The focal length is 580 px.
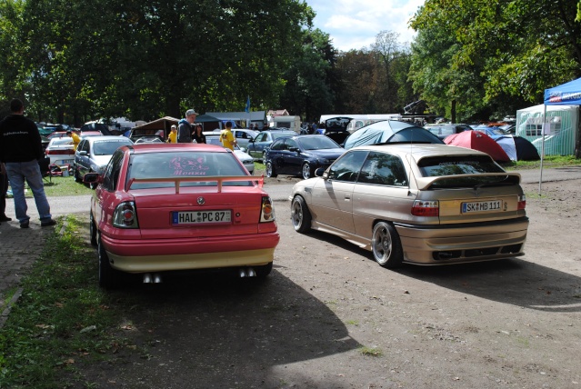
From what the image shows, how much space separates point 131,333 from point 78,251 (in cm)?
365

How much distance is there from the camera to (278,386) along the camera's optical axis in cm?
402

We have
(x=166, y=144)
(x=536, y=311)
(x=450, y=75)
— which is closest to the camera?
(x=536, y=311)

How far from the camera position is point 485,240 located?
709 cm

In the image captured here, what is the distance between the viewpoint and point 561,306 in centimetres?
593

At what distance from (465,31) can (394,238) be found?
78.4ft

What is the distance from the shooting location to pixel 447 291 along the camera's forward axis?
6.54 metres

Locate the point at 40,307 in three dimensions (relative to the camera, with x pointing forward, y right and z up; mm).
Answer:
(5641, -2416, -1094)

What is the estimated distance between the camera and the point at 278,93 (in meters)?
40.9

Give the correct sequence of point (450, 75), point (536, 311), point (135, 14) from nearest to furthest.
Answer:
point (536, 311)
point (135, 14)
point (450, 75)

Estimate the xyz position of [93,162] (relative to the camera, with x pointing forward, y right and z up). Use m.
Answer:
(17.11, -5.78, 0.95)

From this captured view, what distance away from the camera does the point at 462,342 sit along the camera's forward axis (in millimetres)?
4902

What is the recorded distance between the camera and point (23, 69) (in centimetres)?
3822

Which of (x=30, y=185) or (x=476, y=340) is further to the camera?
(x=30, y=185)

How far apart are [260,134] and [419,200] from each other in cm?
2119

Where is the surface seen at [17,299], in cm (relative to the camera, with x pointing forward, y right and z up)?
(574, -268, -103)

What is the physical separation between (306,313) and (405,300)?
3.81 feet

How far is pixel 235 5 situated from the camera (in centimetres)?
3656

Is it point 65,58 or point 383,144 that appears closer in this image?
point 383,144

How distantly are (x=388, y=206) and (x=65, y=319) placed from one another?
4.02 meters

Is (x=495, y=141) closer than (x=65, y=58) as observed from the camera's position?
Yes

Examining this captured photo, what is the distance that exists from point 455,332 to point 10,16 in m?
40.6

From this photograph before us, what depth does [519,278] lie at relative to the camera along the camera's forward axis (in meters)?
7.07
